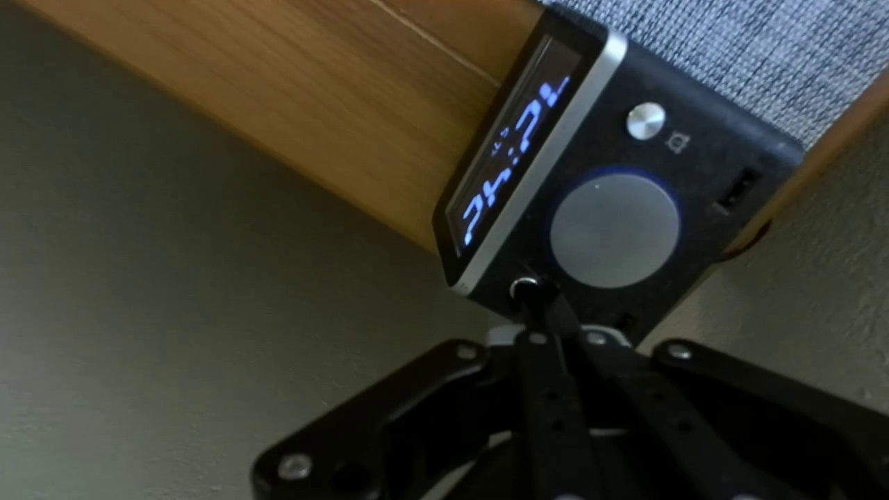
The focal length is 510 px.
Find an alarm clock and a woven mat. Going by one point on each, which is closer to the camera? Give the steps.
Alarm clock: pixel (597, 191), depth ≈ 15.5 cm
Woven mat: pixel (729, 56), depth ≈ 19.6 cm
Depths: 15.5 < 19.6
Closer: alarm clock
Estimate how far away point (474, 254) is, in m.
0.17
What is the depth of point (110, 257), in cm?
42.4
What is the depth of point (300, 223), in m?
0.58
